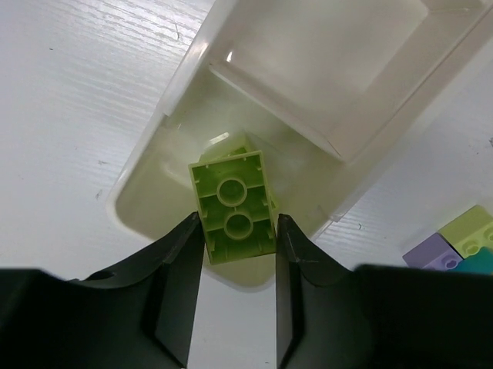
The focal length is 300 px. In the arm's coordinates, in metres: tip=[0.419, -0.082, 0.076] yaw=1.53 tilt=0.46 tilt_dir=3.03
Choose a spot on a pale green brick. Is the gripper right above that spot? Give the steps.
Pale green brick: pixel (233, 219)
Where the gripper would land: (234, 221)
Gap right in the image ≈ 0.000 m
Gap up in the image ≈ 0.005 m
Image right, in the arm's axes = (cos(yaw), sin(yaw)) = (cos(1.53), sin(1.53)) = (0.041, 0.999)
Image up, in the arm's axes = (-sin(yaw), cos(yaw)) = (-0.999, 0.041)
Move = gap right × image right + gap up × image up = 0.000 × (0.041, 0.999) + 0.005 × (-0.999, 0.041) = (-0.005, 0.000) m
Target = tip + move = (0.419, -0.082) + (-0.005, 0.000) = (0.414, -0.082) m
Length of the move = √((-0.005)² + 0.000²) = 0.005 m
Lined up (within 0.02 m)? 0.005 < 0.02, so yes
